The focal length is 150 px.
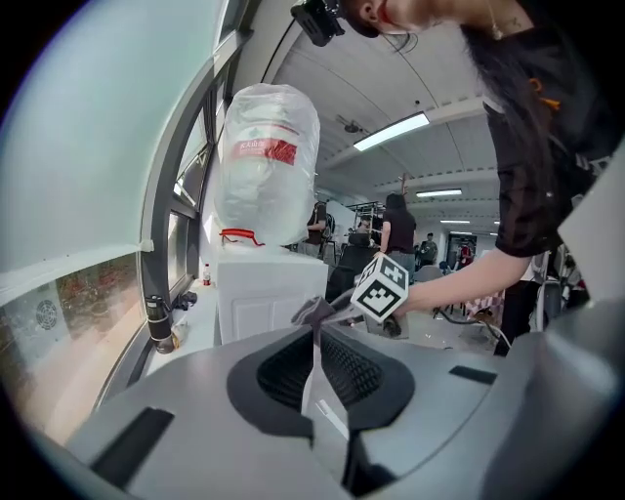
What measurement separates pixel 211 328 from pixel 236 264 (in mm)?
673

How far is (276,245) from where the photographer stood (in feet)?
1.283

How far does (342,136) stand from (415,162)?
5.481 feet

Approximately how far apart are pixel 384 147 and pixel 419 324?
307.2cm

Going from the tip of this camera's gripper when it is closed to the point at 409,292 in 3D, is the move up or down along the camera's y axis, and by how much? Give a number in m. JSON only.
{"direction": "down", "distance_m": 0.025}

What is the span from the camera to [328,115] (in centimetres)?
180.7

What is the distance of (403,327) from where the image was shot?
0.248 m

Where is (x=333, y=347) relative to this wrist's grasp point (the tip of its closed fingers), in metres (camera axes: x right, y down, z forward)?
(0.005, 0.011, -0.021)

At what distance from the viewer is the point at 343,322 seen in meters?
0.264

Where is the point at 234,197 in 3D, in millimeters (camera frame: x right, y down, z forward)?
(-180, -122, 297)

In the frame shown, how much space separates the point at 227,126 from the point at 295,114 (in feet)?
0.600

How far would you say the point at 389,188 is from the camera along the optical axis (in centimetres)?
374.6

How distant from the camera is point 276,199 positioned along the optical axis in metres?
0.327

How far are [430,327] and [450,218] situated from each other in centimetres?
443.9

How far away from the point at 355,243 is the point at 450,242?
490.4 cm

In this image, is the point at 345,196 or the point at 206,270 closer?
the point at 206,270

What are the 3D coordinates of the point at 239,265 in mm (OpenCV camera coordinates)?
(-143, 25, 262)

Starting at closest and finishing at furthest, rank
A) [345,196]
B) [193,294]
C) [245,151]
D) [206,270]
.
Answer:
1. [245,151]
2. [193,294]
3. [206,270]
4. [345,196]

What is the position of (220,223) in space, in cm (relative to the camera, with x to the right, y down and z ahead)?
(-24.7, -7.5, 34.4)

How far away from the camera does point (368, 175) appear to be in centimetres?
347.5

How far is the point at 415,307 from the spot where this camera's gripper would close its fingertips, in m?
0.238

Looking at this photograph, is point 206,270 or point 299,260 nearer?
point 299,260

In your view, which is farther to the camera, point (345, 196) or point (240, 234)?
point (345, 196)

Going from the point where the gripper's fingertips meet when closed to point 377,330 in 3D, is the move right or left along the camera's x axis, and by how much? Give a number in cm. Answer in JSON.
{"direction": "right", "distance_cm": 10.1}

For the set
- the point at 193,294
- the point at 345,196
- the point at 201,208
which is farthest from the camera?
the point at 345,196

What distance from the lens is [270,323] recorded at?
31.7 cm

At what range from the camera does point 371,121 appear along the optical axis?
1.771m
